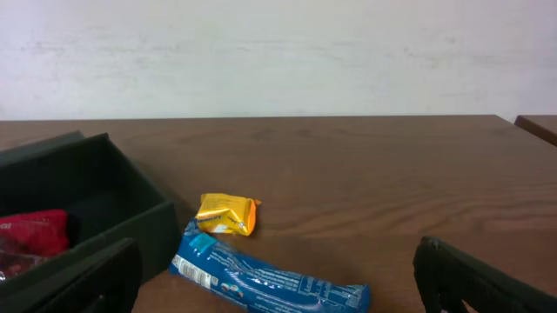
Measured from the camera, the farther of the spot at pixel (104, 186) and the spot at pixel (512, 111) is the spot at pixel (512, 111).
A string stretched from the spot at pixel (204, 185) to the spot at pixel (439, 62) would measure 524 mm.
Straight-line distance, the spot at pixel (372, 29) to the spot at pixel (512, 111): 388 mm.
The camera is separated from the spot at pixel (377, 245) by 308 mm.
